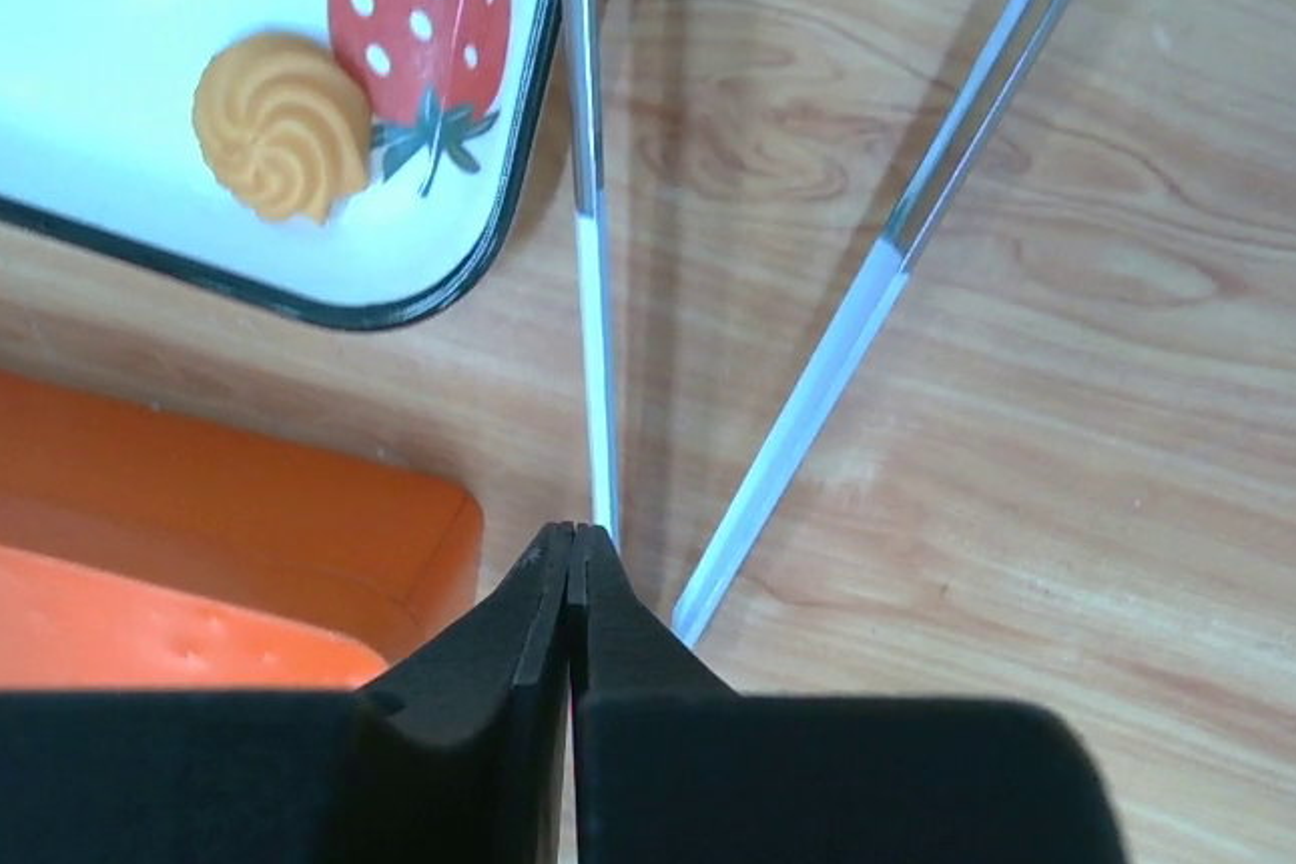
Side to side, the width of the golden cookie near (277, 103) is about 39mm.
